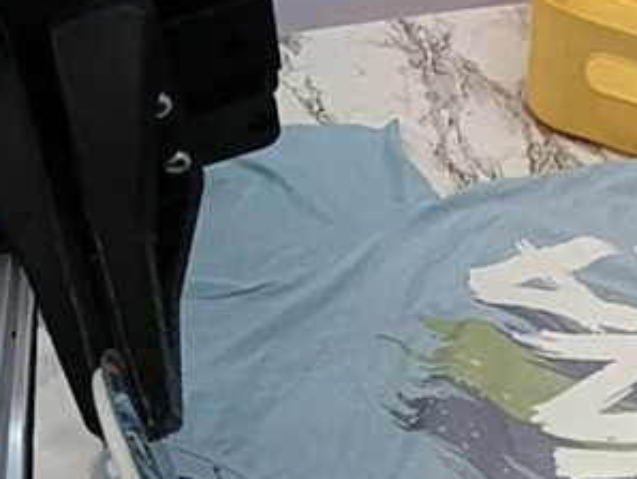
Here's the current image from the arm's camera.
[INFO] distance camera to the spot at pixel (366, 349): 0.431 m
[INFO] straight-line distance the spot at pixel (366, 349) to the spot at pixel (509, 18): 0.439 m
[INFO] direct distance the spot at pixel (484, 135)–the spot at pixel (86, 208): 0.496 m
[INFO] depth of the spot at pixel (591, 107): 0.542 m
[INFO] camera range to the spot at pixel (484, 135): 0.583 m
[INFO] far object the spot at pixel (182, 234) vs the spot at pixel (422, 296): the spot at pixel (422, 296)
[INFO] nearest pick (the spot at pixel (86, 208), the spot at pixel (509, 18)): the spot at pixel (86, 208)
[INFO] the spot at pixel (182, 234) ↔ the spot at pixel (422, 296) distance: 0.314 m
